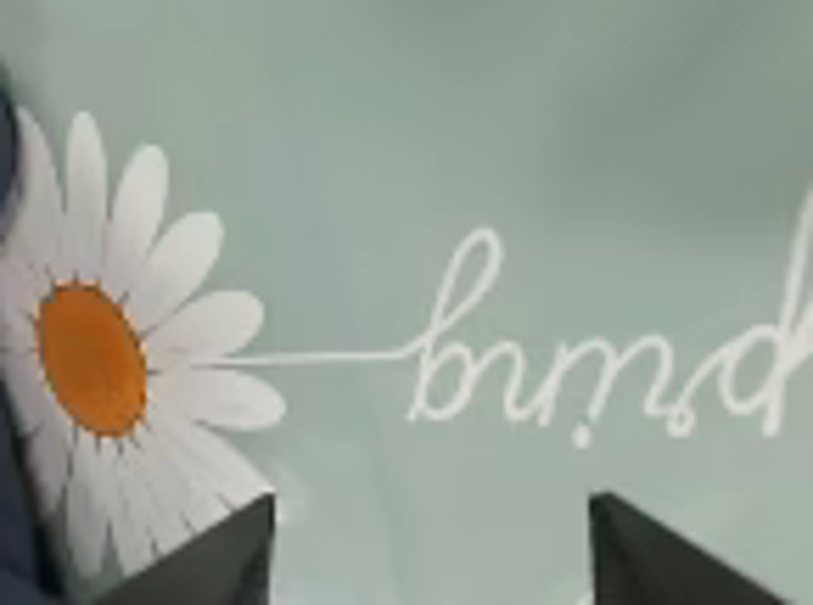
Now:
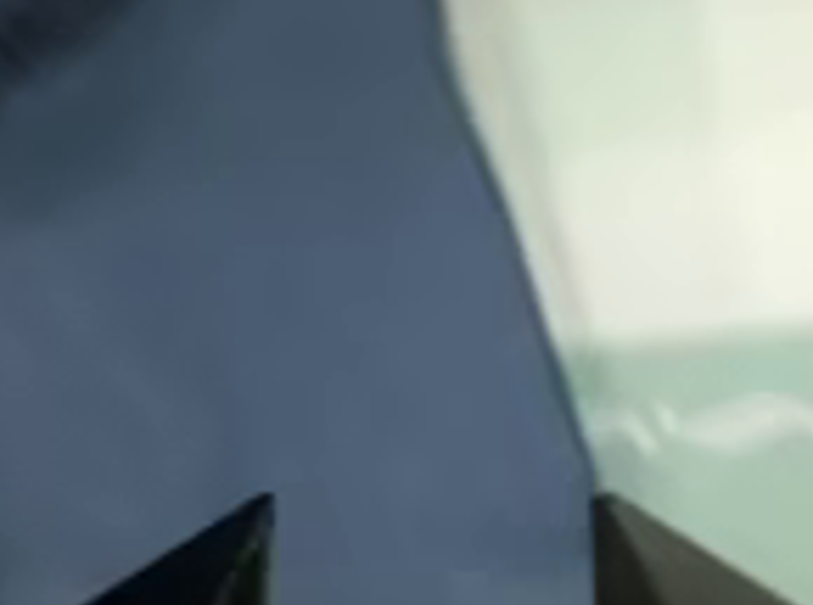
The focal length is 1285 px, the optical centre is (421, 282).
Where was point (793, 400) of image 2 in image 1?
out of view
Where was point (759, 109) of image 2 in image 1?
out of view
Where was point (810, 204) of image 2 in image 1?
out of view
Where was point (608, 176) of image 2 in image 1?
out of view
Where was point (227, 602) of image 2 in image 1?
on the gripper
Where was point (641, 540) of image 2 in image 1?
on the gripper
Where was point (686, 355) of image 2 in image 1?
out of view
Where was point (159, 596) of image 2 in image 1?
on the gripper
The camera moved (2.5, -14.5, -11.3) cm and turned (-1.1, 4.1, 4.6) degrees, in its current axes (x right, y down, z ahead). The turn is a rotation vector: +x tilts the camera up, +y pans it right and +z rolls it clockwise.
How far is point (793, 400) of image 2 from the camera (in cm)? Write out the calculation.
Same point in image 1: out of view, so can't triangulate
Depth ≈ 24.8 cm
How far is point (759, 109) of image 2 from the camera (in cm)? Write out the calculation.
Same point in image 1: out of view, so can't triangulate
Depth ≈ 23.2 cm
